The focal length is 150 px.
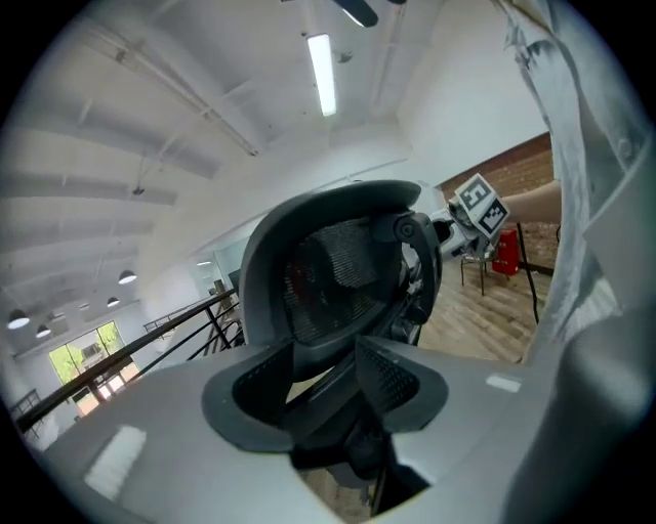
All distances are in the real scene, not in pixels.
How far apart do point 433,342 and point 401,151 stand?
11.546 ft

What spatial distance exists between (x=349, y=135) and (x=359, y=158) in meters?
0.571

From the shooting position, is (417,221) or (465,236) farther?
(465,236)

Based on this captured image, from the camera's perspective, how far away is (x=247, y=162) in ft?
9.527

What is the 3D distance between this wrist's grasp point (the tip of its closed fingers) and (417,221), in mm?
121

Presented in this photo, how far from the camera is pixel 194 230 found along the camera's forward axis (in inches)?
127.57

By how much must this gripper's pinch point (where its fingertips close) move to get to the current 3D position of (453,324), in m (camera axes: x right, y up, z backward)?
(1.181, -0.555, -1.063)

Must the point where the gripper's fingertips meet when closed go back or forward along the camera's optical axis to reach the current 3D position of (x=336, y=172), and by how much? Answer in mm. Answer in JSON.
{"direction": "forward", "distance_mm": 2777}

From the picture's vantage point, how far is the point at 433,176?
2.510 m

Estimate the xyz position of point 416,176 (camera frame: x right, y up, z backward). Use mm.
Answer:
(1880, 1814, -2797)

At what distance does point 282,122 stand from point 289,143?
0.498 meters

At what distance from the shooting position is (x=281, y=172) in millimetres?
2942

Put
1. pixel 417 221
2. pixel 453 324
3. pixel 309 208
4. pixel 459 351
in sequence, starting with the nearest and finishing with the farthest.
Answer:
pixel 309 208 → pixel 417 221 → pixel 459 351 → pixel 453 324

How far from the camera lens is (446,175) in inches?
86.17

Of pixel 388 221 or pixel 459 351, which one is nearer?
pixel 388 221

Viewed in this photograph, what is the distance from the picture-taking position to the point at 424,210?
9.198 feet

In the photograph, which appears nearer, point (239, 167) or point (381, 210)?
point (381, 210)

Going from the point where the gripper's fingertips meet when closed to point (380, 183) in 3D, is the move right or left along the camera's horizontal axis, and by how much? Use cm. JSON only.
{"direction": "right", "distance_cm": 3.8}

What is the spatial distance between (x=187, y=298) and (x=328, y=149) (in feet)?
17.150

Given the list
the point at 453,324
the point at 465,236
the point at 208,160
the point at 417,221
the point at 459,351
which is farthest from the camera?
the point at 208,160

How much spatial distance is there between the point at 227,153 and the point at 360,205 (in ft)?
13.244

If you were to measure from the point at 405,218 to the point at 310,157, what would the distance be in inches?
137.10

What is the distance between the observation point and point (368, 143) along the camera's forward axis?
2.729 m

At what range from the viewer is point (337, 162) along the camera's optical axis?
2.846m

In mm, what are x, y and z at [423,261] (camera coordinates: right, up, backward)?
(92, 0, -135)

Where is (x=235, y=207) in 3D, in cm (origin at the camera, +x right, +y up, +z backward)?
(-214.0, 124.4, -313.3)

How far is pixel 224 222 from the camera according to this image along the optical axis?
3.206 m
